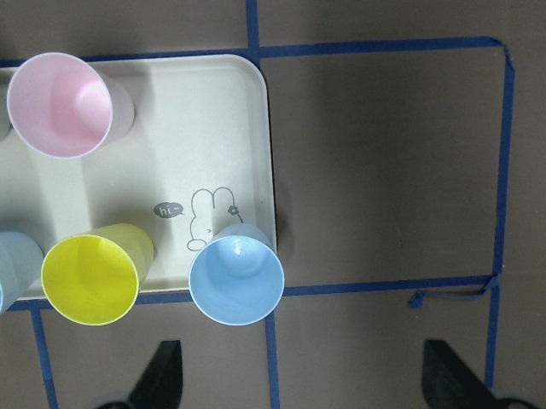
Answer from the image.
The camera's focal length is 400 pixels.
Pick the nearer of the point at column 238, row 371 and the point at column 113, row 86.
The point at column 113, row 86.

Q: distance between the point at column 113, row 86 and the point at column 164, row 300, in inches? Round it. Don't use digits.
Eight inches.

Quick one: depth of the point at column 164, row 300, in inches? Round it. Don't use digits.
Sixteen inches.

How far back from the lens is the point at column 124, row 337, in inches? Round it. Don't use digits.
Sixteen inches.

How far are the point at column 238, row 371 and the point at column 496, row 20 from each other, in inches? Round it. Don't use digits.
Seventeen inches.

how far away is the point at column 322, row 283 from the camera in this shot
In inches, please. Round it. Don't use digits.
Sixteen inches.

